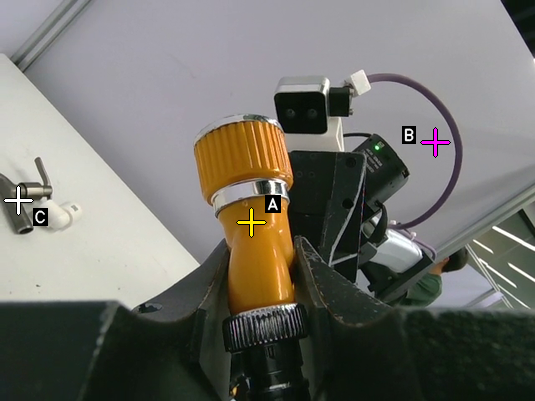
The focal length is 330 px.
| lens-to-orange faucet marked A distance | 4.5 inches. |
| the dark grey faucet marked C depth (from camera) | 18.8 inches. |
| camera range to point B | 30.8 inches. |
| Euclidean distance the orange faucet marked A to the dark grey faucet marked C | 20.3 inches. |
